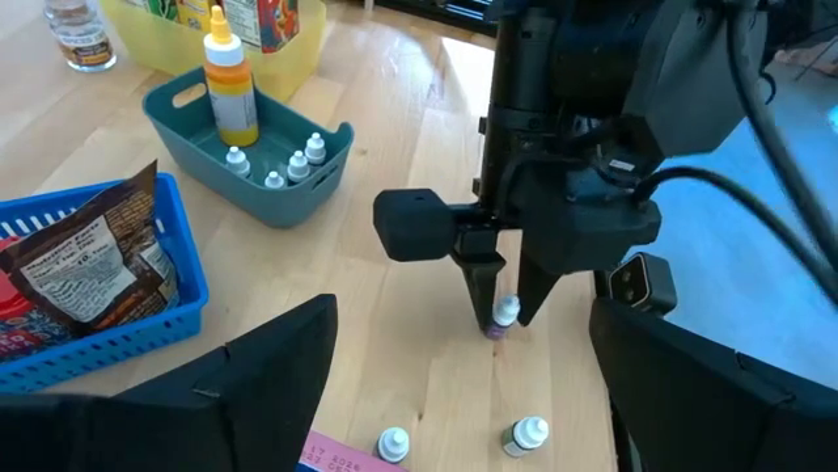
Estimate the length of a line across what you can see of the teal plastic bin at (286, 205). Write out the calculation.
Physical size ≈ 15.8 cm
Opposite edges: (147, 114), (337, 185)
Size in the image = √((337 − 147)² + (185 − 114)²) = 203 px
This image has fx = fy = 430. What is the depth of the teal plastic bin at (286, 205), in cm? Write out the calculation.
Distance from the camera = focal length × physical size / size in the image = 430 × 15.8 / 203 = 33.5 cm
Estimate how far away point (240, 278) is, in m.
0.321
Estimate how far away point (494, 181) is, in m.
0.256
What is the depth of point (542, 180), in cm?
22.5
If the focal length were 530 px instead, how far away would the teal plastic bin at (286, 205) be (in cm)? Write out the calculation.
Distance from the camera = focal length × physical size / size in the image = 530 × 15.8 / 203 = 41.3 cm
